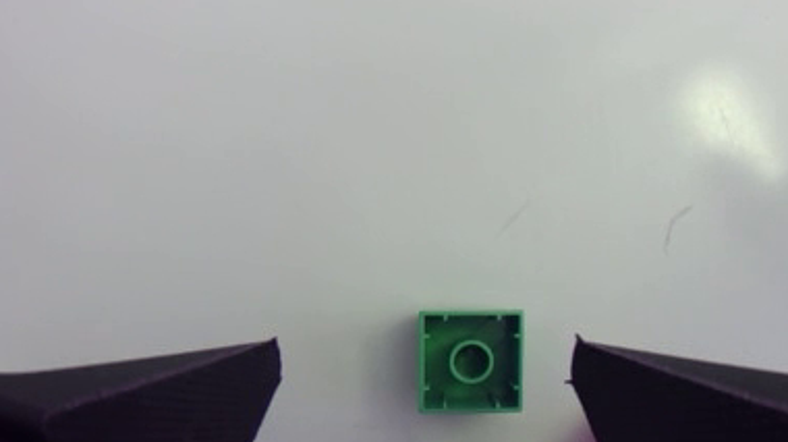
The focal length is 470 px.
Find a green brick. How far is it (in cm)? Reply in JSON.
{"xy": [469, 357], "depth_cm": 14.1}
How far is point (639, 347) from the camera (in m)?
0.155
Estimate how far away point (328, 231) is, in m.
0.167
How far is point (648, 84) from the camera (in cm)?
16.9
